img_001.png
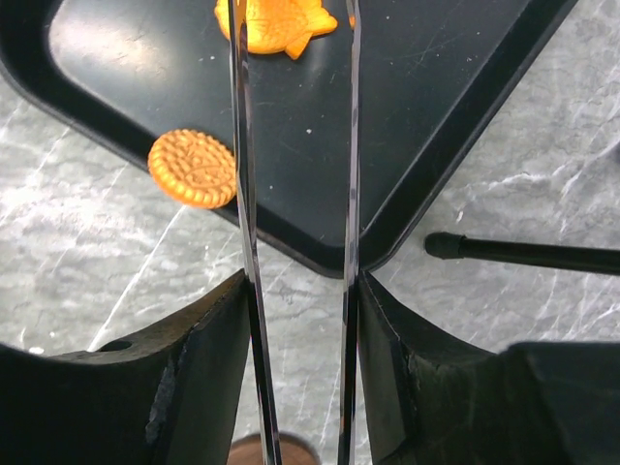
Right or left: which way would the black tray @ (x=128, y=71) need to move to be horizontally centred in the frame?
right
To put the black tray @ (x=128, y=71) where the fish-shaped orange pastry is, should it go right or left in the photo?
right
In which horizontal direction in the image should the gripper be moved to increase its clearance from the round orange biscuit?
right
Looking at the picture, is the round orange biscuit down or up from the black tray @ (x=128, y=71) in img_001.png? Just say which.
down
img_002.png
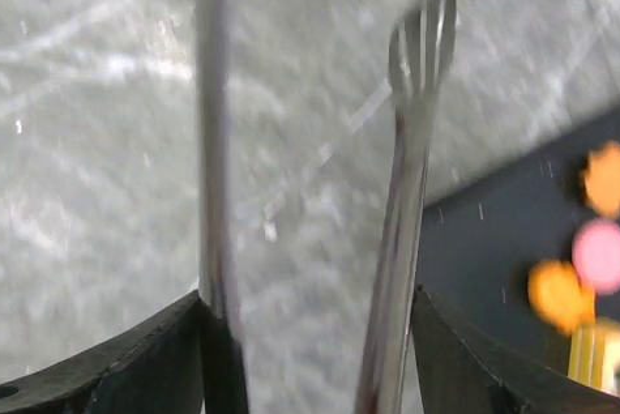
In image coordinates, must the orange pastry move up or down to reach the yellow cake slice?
down
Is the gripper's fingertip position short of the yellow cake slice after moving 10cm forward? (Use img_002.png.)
No
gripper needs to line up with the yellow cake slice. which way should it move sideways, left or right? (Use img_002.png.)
right
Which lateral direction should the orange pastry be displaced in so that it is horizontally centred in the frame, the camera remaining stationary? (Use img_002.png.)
left
